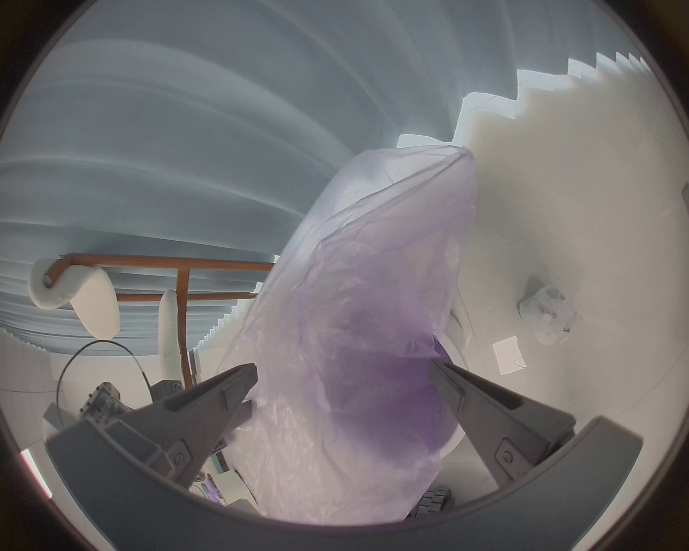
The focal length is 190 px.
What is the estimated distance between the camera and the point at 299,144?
317mm

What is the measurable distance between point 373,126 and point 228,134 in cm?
27.9

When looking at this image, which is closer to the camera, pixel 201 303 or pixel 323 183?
pixel 323 183

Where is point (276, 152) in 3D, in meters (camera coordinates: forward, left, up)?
(0.321, 0.137, 0.255)

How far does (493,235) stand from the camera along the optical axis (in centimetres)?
29.5

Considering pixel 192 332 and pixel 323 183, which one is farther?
pixel 192 332

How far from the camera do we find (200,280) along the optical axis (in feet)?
1.909

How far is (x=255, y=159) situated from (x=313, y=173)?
14.2 cm

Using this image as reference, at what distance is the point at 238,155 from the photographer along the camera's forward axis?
274mm

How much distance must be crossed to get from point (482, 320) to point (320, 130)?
1.473 ft

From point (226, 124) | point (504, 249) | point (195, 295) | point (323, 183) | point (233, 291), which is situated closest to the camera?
point (226, 124)

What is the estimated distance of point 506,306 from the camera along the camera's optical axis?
0.904 feet

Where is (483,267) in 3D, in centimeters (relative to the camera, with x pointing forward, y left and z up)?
(30.8, -27.5, 1.8)

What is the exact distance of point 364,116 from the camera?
0.937ft

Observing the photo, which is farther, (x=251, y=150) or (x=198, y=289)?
(x=198, y=289)

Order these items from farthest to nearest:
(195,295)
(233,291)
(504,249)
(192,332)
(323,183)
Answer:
1. (192,332)
2. (233,291)
3. (195,295)
4. (323,183)
5. (504,249)

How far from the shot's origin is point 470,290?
0.323 meters

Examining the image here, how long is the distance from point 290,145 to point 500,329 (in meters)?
0.562

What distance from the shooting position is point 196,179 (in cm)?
24.1

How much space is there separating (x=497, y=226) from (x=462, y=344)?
9.67 inches

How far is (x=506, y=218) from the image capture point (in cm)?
27.7

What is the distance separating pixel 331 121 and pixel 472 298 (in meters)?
0.412

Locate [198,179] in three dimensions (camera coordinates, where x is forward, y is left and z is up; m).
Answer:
(0.243, 0.248, 0.167)
